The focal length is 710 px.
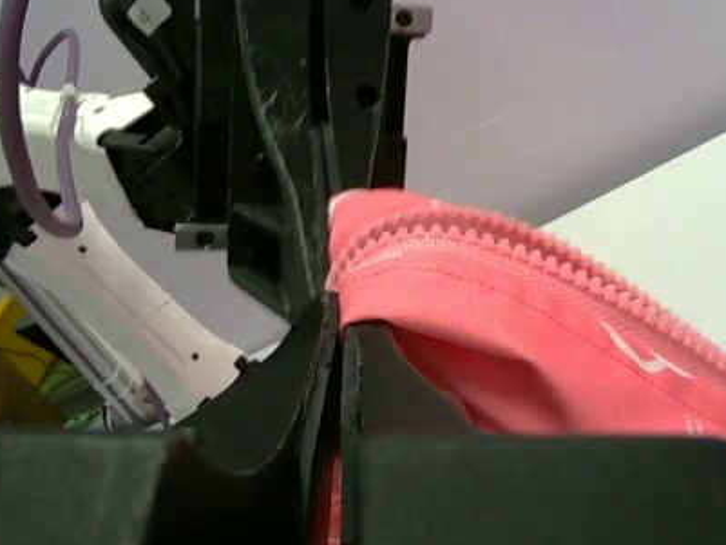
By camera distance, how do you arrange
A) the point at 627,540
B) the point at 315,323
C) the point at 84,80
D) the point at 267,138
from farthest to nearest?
the point at 84,80 > the point at 267,138 > the point at 315,323 > the point at 627,540

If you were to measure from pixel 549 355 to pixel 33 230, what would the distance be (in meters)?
0.479

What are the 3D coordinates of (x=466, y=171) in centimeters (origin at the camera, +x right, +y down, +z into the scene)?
(12.5, -12.3, 85.1)

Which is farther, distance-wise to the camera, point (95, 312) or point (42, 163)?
point (95, 312)

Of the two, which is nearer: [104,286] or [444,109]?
[104,286]

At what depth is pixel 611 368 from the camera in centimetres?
13.8

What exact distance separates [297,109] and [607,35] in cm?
68.2

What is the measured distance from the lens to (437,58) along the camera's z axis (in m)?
0.789

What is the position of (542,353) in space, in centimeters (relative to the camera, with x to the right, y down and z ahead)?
(3.3, 1.5, 13.1)

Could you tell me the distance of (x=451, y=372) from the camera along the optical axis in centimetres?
13.0

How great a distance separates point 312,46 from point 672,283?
0.525 metres

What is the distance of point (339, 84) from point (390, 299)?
0.111m

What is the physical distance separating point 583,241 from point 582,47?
8.78 inches

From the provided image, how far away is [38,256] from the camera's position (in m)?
0.523

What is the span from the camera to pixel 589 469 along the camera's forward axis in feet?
0.109

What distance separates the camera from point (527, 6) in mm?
766

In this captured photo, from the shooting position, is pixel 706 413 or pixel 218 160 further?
pixel 218 160

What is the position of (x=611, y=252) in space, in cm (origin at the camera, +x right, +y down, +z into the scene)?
(25.9, -2.1, 73.4)

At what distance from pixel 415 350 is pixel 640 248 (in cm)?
64.3

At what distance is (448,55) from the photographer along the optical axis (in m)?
0.787

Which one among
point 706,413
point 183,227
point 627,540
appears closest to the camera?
point 627,540

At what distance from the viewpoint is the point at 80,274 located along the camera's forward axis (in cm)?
53.3

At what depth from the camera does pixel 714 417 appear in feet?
0.494
